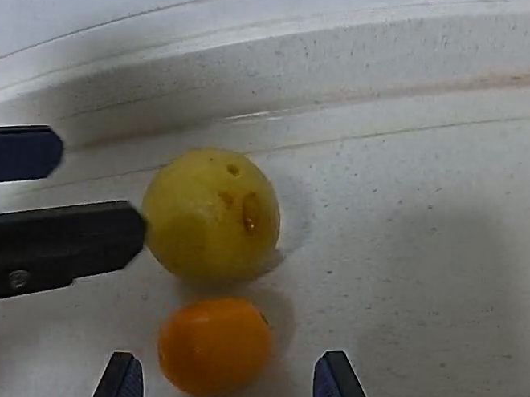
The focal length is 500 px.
quick one: in the image, would the yellow apple seen at (212,212) go down or up to get to the small orange seen at (216,344)?
down
Is the 50 mm opening of the gripper wide enough for the small orange seen at (216,344)? Write 1 for yes and 0 for no.
1
